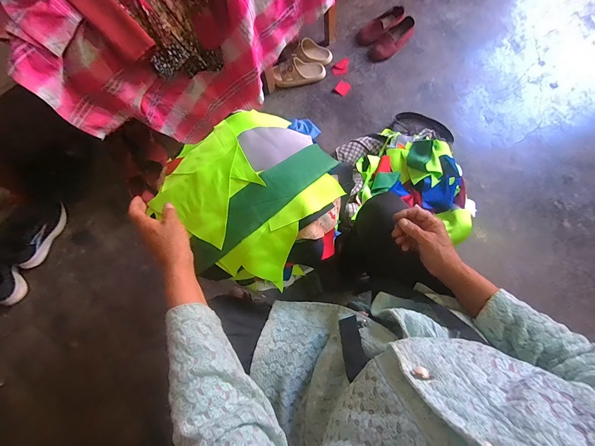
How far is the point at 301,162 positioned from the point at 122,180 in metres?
0.896

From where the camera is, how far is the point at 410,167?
3.099 feet

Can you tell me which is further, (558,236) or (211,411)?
(558,236)

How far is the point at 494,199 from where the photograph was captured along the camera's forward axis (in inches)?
38.72

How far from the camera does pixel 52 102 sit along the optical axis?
0.606 meters

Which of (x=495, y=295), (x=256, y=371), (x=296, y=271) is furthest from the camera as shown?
(x=296, y=271)

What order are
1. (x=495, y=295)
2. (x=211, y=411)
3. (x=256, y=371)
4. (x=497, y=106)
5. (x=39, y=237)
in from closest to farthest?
(x=211, y=411) < (x=495, y=295) < (x=256, y=371) < (x=39, y=237) < (x=497, y=106)

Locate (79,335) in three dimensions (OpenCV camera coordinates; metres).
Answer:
(-0.664, 0.343, 0.866)

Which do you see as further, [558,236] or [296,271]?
[558,236]

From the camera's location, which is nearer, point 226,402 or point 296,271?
point 226,402

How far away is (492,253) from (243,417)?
0.967m

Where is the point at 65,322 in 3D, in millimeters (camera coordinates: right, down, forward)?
(-717, 308, 878)

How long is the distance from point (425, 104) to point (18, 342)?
5.171 ft

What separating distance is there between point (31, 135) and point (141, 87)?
55.1cm

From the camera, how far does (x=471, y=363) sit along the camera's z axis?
287mm

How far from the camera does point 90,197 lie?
107.7 centimetres

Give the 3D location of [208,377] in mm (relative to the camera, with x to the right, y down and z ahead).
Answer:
(-102, 178, 327)

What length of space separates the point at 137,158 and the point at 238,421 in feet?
3.515

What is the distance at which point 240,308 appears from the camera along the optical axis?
1.808 feet

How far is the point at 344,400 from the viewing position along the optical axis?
33.2 cm

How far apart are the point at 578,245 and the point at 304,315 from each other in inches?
38.42

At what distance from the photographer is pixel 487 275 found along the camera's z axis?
37.42 inches

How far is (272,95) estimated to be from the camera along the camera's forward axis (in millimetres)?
1151
